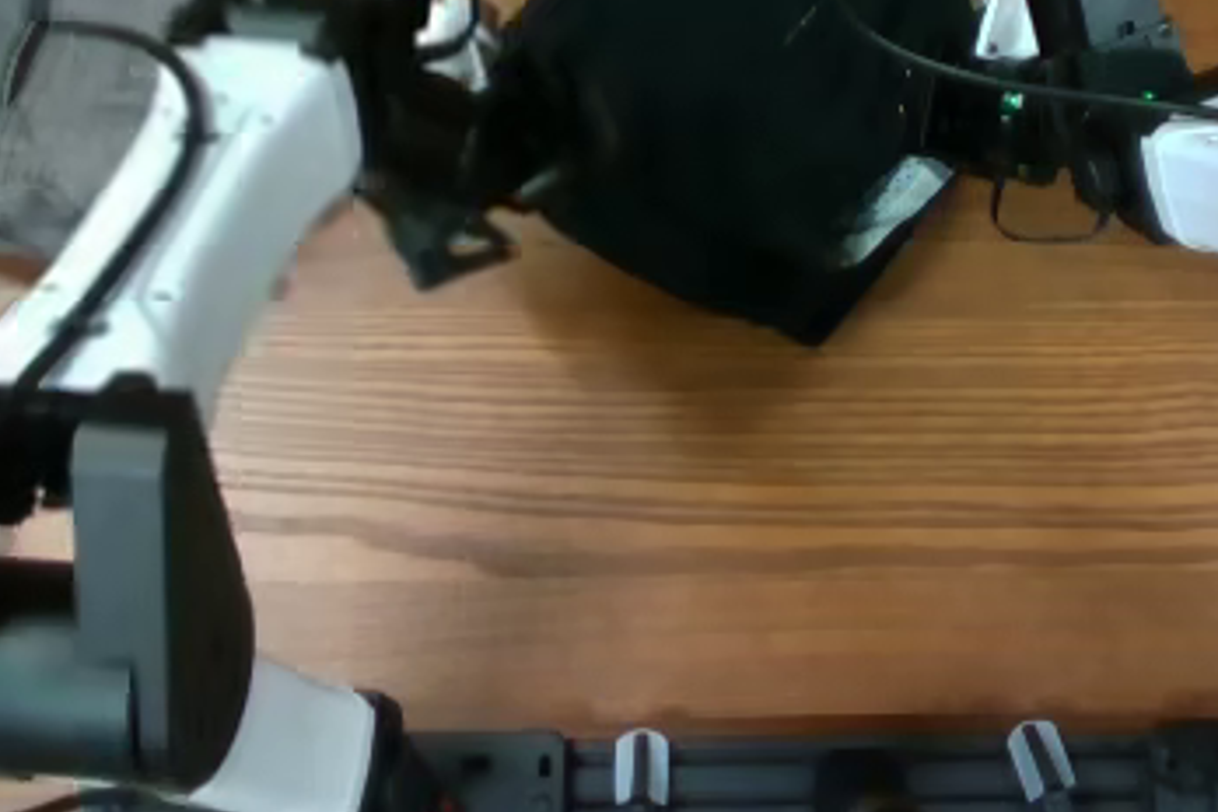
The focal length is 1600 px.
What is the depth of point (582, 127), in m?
0.77
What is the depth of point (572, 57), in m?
0.79
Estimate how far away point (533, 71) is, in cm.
76.7
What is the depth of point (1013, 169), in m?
0.86
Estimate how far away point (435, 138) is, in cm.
71.4
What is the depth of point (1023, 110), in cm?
80.6
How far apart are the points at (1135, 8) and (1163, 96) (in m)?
0.05
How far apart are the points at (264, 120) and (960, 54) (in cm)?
39.4
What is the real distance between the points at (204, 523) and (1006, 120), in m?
0.47
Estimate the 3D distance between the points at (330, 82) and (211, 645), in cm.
20.6
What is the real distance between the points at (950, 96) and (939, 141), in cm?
2.5
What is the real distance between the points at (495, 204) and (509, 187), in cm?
1.2
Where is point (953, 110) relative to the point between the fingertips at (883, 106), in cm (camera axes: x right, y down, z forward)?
3.1, 0.8, -9.9
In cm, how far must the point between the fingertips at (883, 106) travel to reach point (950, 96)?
10.6
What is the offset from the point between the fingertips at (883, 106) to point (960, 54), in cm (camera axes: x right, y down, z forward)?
3.5, -2.1, -9.9
